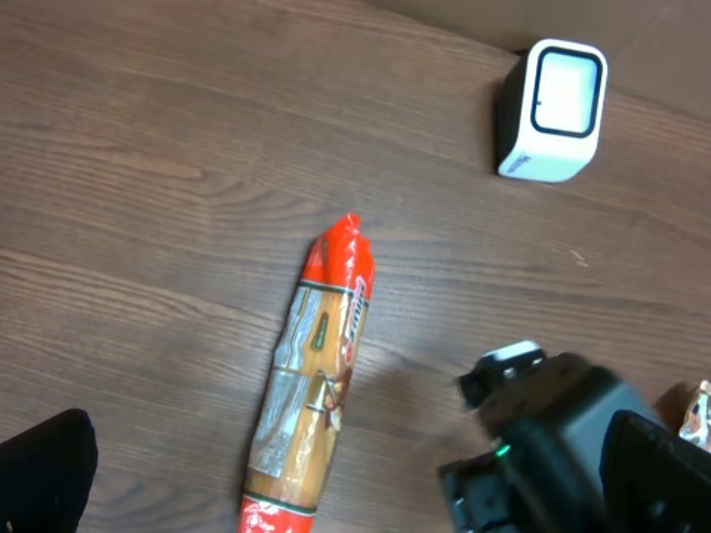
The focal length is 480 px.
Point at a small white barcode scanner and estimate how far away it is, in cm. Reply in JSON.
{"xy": [554, 83], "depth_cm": 47.4}
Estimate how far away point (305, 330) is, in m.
0.412
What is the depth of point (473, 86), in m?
0.550
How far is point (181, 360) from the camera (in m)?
0.425
